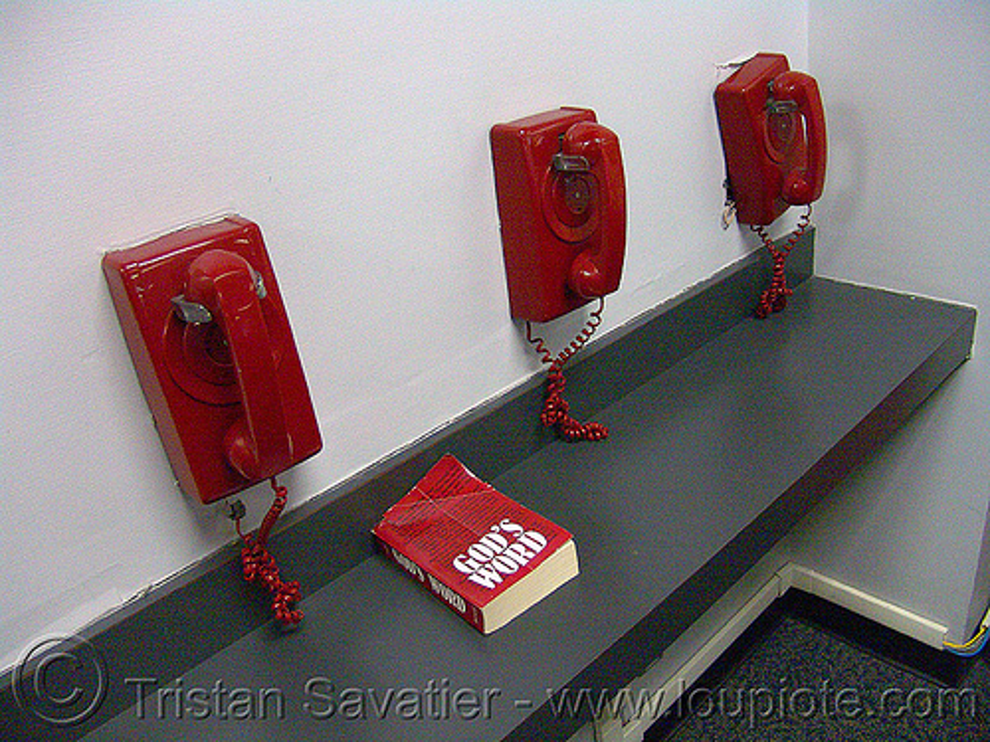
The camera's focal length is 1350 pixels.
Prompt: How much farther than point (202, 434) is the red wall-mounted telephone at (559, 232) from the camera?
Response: 0.203 m

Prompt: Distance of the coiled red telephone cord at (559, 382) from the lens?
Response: 1.335 m

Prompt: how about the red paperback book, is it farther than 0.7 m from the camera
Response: yes

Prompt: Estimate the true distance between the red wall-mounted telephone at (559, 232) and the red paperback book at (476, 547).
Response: 0.304 m

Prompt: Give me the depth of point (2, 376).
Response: 0.981 m

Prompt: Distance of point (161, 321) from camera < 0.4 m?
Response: no

